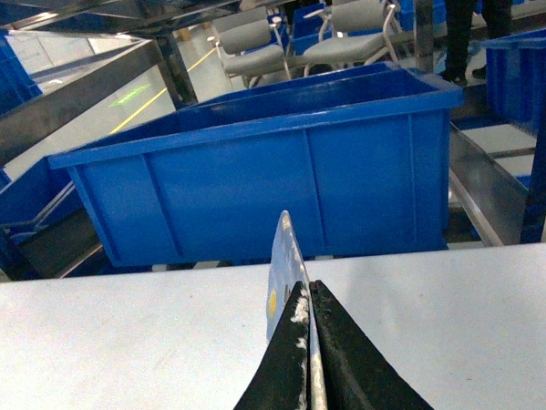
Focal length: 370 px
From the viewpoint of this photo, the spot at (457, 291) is 11.3 in away.
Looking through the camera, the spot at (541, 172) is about 11.9 in away.
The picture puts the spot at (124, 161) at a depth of 17.3 in.
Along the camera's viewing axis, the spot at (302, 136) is 14.6 in out.
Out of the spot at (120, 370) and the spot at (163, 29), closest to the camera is the spot at (120, 370).
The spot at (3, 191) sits 49.6 in from the camera.
